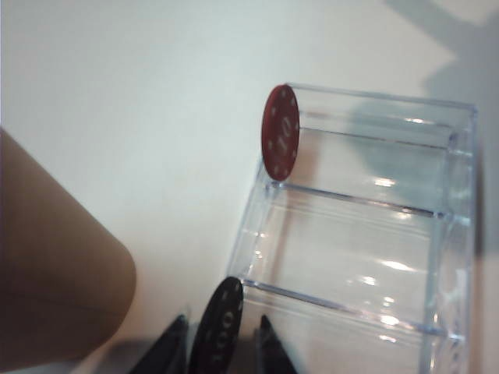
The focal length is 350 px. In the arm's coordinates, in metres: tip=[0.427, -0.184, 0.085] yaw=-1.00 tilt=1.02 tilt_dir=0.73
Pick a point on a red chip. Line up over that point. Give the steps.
Red chip: pixel (281, 118)
Where the gripper would land: (228, 332)
Gap right in the picture ≈ 0.016 m
Gap up in the picture ≈ 0.078 m
Picture right, in the arm's axes = (cos(yaw), sin(yaw)) = (cos(-1.00), sin(-1.00)) = (0.540, -0.841)
Picture up, in the arm's axes = (-sin(yaw), cos(yaw)) = (0.841, 0.540)
Move = gap right × picture right + gap up × picture up = 0.016 × (0.540, -0.841) + 0.078 × (0.841, 0.540) = (0.074, 0.029) m
Goal = tip + move = (0.427, -0.184) + (0.074, 0.029) = (0.501, -0.155) m
Distance to move = √(0.074² + 0.029²) = 0.079 m
Lined up before moving (within 0.02 m)? 0.079 ≥ 0.02, so no
